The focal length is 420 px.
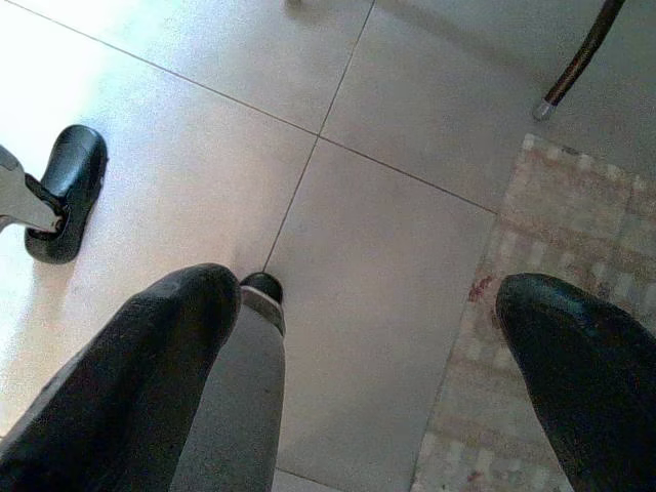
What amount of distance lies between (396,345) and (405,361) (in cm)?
2.9

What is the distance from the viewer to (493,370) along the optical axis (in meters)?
0.655

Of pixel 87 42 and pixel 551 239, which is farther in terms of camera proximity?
pixel 551 239

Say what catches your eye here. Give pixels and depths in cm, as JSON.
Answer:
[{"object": "tiled floor", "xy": [390, 235], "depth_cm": 63.2}, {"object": "table leg", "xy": [575, 60], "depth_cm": 57.6}, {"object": "woven mat", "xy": [472, 355], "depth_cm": 65.1}]

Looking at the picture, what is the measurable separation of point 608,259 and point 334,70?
53.6 cm

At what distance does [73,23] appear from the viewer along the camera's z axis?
1.901 feet

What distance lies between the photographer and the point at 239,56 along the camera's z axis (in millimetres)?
602

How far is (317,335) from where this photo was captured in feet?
2.051

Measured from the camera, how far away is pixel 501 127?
0.643m

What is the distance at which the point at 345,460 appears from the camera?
2.098ft

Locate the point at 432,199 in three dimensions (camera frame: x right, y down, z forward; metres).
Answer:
(0.162, -0.068, 0.637)

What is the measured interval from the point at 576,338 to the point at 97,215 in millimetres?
641

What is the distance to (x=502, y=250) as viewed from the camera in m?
0.651

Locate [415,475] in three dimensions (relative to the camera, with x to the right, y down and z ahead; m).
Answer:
(0.140, 0.369, 0.650)

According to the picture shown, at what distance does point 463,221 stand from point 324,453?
42.1cm

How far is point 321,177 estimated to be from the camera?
0.619m
